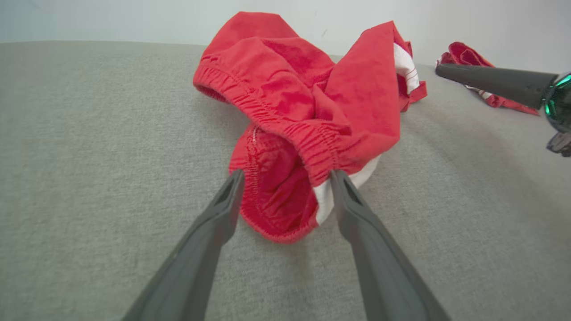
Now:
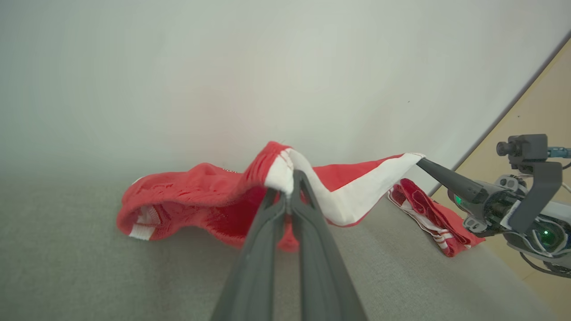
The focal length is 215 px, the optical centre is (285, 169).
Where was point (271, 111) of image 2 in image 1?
out of view
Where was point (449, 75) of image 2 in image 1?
out of view
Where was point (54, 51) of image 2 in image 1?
out of view
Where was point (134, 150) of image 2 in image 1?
[200, 41]
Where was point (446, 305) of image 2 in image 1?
[459, 123]
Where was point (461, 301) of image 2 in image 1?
[484, 128]
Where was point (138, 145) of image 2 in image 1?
[202, 36]
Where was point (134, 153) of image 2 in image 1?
[200, 44]
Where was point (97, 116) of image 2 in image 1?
[173, 11]
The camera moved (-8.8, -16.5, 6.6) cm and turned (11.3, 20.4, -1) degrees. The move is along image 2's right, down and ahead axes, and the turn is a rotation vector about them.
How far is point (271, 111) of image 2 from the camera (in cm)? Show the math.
Match in image 1: out of view, so can't triangulate
Depth ≈ 42.7 cm
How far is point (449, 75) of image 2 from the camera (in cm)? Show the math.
Match in image 1: out of view, so can't triangulate
Depth ≈ 65.2 cm
